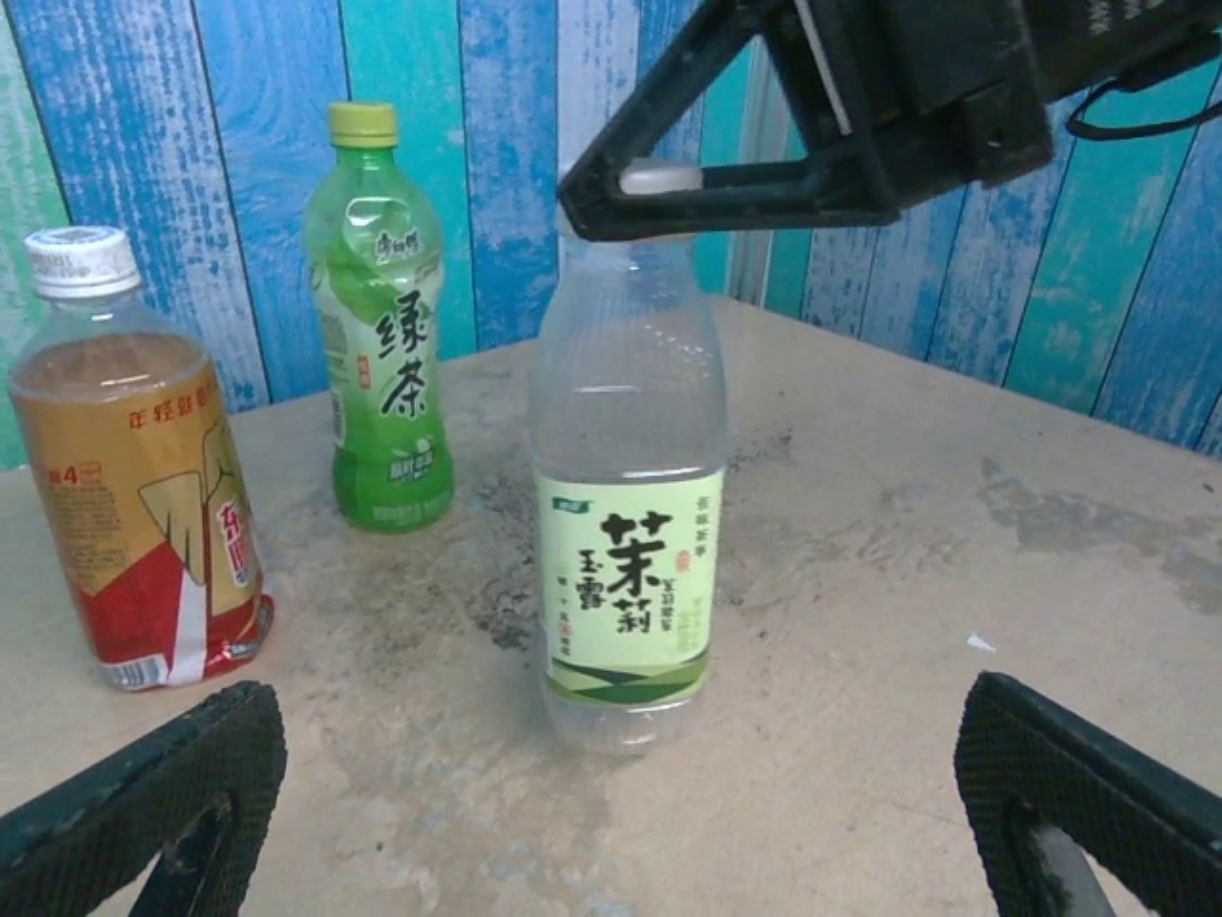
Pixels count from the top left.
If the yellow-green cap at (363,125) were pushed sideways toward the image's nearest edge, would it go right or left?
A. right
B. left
B. left
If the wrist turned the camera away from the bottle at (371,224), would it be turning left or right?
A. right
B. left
A. right
